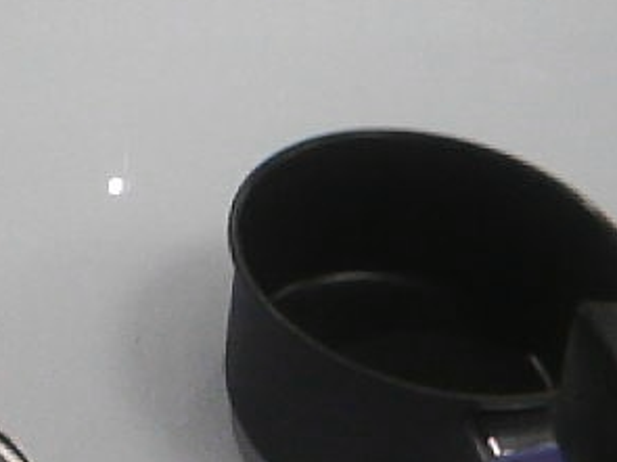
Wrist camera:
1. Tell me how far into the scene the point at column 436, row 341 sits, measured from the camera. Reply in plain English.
Looks like 506 mm.
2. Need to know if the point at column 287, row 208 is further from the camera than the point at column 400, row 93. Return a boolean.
false
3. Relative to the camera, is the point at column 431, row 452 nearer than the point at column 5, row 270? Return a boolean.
true
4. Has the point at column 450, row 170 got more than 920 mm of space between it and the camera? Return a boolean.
false
